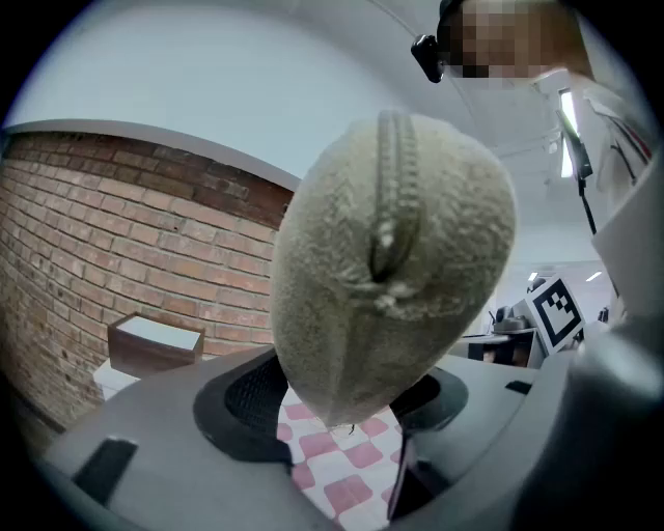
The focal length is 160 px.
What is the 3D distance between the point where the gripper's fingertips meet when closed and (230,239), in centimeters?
50.1

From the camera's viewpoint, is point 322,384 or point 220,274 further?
point 220,274

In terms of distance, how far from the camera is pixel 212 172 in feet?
1.343

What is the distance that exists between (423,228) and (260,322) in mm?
561

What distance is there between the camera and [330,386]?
6.8 centimetres

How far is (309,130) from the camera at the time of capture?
0.444m

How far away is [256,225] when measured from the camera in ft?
1.637

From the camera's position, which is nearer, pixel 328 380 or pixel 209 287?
pixel 328 380

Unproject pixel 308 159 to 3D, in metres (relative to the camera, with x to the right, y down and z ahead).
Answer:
(-0.072, -0.357, 0.446)

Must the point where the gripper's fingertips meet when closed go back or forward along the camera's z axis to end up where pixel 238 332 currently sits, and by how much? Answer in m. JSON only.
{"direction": "forward", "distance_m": 0.344}

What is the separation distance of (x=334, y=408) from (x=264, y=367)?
49mm

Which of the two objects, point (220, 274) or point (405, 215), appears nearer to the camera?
point (405, 215)

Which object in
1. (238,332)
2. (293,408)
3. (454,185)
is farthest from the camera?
(238,332)

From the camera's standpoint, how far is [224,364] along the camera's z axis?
6.6cm

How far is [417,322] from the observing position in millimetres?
49

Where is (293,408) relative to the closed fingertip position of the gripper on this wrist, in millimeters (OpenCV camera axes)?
(-117, 351, 248)

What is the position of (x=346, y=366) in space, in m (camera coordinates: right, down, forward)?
(0.006, 0.042, 0.061)

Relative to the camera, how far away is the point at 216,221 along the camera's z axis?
1.405 ft

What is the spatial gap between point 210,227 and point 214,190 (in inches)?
5.15

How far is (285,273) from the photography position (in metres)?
0.062

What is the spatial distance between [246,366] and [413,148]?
0.118m

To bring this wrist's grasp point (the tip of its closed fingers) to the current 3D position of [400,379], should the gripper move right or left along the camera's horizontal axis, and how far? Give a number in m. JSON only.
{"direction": "right", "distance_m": 0.024}

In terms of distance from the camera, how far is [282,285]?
0.210ft

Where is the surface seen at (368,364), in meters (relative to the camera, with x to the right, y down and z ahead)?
(0.016, 0.040, 0.058)

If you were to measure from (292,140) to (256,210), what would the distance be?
26.1cm

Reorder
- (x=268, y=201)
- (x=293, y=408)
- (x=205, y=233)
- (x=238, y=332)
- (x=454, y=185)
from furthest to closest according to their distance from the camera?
(x=268, y=201) → (x=238, y=332) → (x=205, y=233) → (x=293, y=408) → (x=454, y=185)

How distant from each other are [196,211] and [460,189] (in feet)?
1.999
